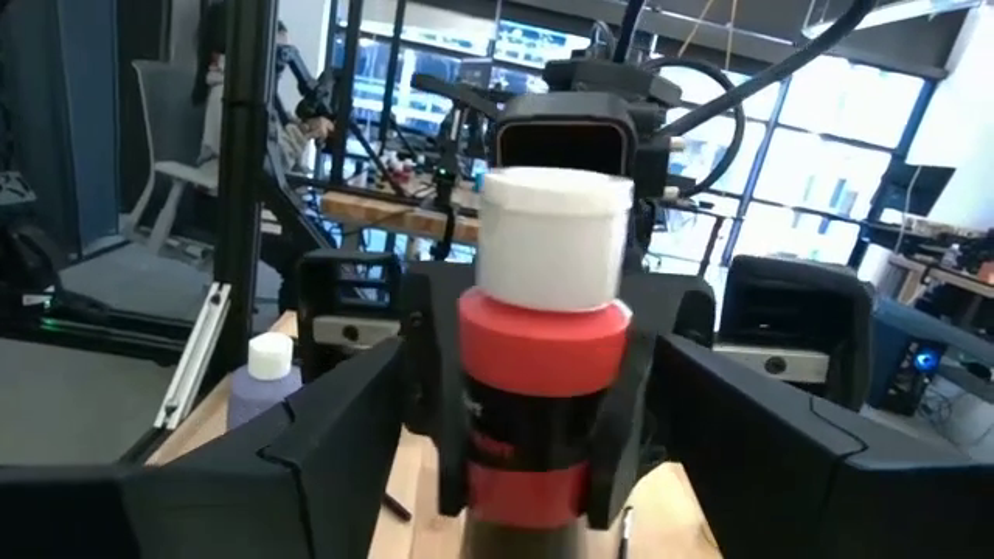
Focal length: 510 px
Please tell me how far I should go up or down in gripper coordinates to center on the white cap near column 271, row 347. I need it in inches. down: 4.1
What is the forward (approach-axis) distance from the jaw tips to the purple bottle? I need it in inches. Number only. 7.5
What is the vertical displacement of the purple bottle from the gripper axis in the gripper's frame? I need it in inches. down: 4.9
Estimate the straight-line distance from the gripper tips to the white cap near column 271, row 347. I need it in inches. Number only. 10.8
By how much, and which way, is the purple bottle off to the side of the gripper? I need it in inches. left: 6.3
